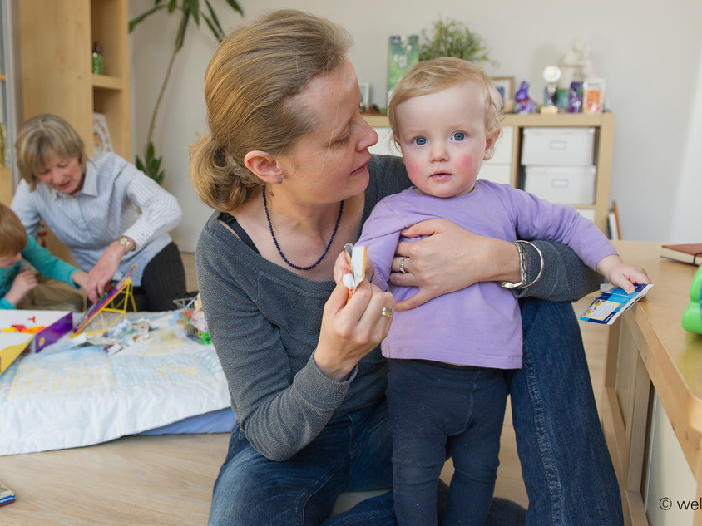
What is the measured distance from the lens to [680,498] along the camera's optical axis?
35.5 inches

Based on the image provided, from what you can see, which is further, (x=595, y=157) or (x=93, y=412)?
(x=595, y=157)

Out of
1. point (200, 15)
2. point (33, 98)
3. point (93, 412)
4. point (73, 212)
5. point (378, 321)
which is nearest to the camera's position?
point (378, 321)

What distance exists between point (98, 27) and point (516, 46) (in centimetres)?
244

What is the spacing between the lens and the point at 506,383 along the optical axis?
3.50ft

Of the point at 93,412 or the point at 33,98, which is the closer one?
the point at 93,412

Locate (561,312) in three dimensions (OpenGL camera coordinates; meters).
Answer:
(0.33, -0.08, -1.06)

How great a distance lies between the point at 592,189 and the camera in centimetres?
377

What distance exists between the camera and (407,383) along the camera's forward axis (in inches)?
40.9

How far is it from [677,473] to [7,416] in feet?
4.74

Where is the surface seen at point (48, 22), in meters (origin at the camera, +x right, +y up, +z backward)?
(-1.60, 1.27, -3.40)

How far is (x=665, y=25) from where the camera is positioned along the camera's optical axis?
3.77 m

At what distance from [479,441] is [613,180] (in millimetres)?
3333

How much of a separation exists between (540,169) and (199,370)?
2567mm

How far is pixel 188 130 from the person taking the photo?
4804 millimetres

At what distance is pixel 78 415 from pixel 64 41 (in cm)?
247

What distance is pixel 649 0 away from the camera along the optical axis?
3.77 m

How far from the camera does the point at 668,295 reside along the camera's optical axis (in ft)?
3.31

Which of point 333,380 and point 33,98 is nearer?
point 333,380

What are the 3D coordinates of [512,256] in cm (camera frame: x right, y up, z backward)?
(24, 1, -103)

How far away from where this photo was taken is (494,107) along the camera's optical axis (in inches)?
43.1

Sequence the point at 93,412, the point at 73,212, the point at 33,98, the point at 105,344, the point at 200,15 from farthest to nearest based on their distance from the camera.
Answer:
the point at 200,15
the point at 33,98
the point at 73,212
the point at 105,344
the point at 93,412

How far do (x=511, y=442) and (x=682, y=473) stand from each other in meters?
0.88
